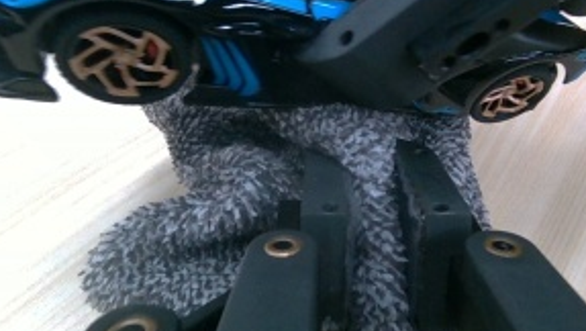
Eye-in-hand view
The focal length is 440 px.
> Say which is more distant from the camera: point (313, 223) or point (556, 27).
[A] point (556, 27)
[B] point (313, 223)
[A] point (556, 27)
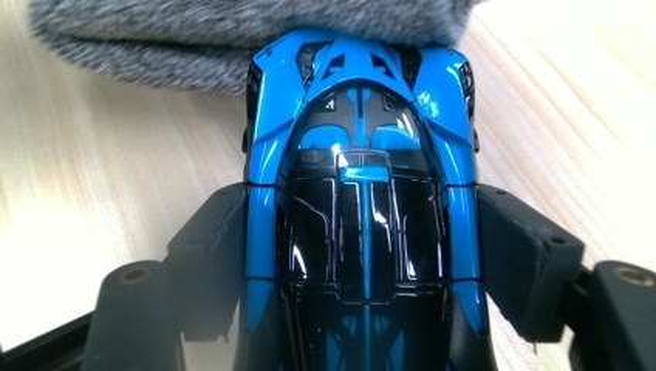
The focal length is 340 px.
> Say which is more distant from the camera: point (342, 142) or point (610, 88).
[A] point (610, 88)
[B] point (342, 142)
[A] point (610, 88)
